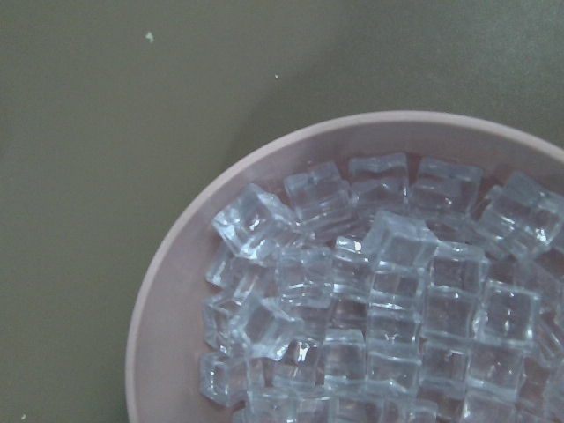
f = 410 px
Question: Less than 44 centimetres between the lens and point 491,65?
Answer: Yes

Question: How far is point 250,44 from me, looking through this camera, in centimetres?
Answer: Maybe 24.0 centimetres.

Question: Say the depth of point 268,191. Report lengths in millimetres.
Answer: The camera is 167 millimetres from point 268,191.

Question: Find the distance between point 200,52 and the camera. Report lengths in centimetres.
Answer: I'd estimate 24.6 centimetres.

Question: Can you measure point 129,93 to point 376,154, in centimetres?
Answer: Roughly 16.8 centimetres.

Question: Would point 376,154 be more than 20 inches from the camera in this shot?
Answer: No

